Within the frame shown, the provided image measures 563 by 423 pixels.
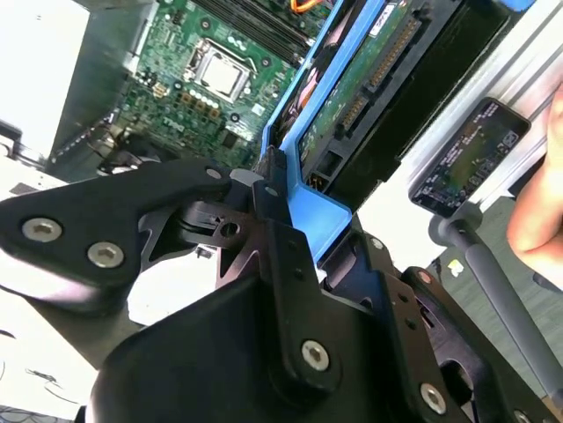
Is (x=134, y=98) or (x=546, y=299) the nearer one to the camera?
(x=134, y=98)

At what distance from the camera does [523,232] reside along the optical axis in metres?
0.59

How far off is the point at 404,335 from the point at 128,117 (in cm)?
42.8

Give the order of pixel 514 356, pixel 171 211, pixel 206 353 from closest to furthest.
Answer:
pixel 206 353 < pixel 171 211 < pixel 514 356

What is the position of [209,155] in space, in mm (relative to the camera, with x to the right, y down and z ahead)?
(-92, -70, 452)

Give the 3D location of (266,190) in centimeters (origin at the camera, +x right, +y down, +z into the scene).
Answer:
(-0.5, -0.6, 11.6)

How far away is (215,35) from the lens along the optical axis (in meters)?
0.38

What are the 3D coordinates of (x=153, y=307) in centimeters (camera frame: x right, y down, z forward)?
(-22.9, 17.7, 62.5)

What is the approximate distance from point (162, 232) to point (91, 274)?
0.126 ft

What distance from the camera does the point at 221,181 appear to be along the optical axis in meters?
0.11

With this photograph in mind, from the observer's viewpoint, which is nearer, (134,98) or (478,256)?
(134,98)

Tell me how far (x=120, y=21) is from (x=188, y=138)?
0.507ft

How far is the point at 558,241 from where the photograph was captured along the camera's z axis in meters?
0.59

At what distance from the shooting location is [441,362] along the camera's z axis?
10.0cm

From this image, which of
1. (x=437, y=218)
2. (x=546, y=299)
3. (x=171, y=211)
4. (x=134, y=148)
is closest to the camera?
(x=171, y=211)

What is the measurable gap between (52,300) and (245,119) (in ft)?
1.27

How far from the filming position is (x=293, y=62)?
0.38 meters

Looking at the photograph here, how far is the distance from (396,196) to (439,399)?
1.522 ft

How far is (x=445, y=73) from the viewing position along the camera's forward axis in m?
0.11

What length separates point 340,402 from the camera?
65 mm

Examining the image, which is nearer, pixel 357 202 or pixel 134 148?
pixel 357 202

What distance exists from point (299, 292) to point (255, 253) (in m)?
0.02

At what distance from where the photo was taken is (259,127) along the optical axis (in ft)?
1.43
